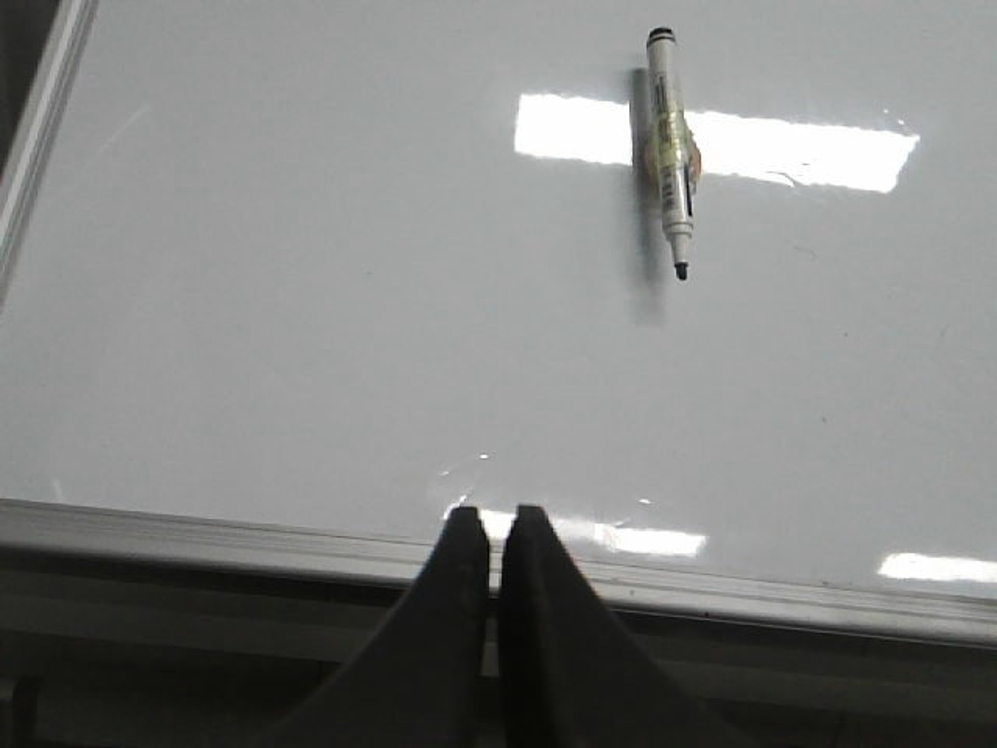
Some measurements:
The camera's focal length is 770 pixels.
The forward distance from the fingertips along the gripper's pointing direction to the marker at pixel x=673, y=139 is 11.3 inches.
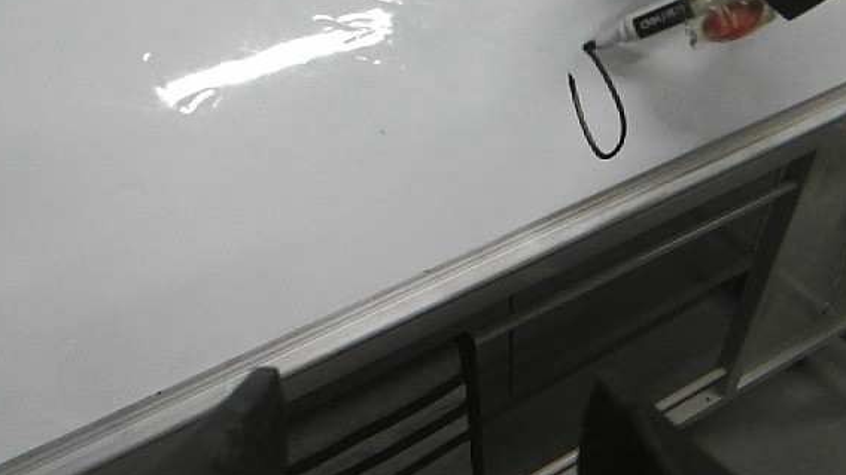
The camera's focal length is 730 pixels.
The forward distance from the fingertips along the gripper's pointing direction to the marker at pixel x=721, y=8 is 10.0 inches.
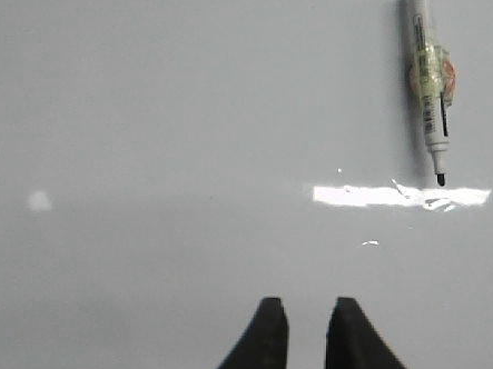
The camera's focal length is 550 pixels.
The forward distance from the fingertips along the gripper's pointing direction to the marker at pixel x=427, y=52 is 9.7 inches.
